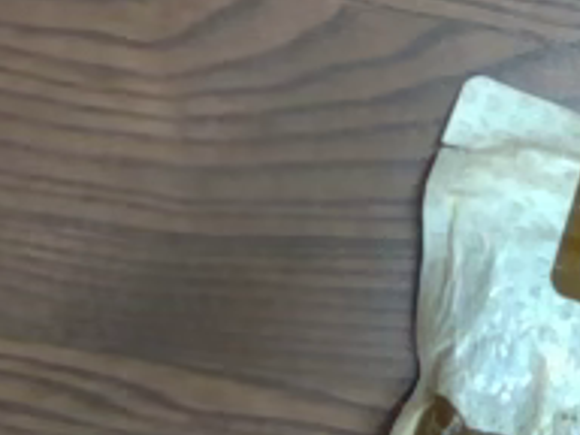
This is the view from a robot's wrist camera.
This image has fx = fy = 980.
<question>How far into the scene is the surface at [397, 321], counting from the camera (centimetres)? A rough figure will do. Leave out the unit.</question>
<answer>31</answer>
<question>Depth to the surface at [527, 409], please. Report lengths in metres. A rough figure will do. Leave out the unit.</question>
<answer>0.27</answer>
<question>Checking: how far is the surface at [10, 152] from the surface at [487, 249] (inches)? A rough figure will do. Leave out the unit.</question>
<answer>6</answer>
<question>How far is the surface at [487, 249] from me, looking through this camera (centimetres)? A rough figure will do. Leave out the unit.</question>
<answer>28</answer>
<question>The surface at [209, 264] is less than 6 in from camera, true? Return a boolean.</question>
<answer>false</answer>
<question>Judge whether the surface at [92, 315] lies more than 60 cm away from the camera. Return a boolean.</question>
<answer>false</answer>
